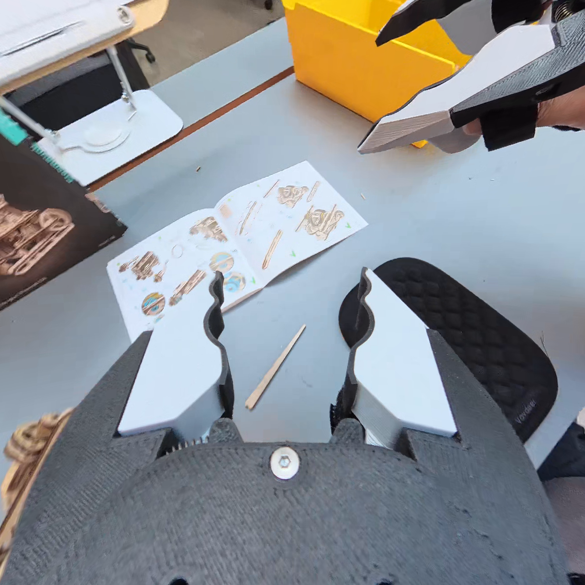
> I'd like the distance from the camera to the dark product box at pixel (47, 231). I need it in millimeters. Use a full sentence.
The camera is separated from the dark product box at pixel (47, 231) by 269 mm.
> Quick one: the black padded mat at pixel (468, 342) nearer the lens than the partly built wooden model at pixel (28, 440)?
No
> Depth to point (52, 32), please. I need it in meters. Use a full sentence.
The distance from the camera to point (52, 32) is 0.258 m.
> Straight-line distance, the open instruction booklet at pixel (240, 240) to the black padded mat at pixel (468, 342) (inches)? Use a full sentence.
The real-world distance between the open instruction booklet at pixel (240, 240) and the black padded mat at pixel (468, 342) is approximately 10.3 in.
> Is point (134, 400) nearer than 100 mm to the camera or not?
Yes
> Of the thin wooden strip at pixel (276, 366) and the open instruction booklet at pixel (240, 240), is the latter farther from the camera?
Yes
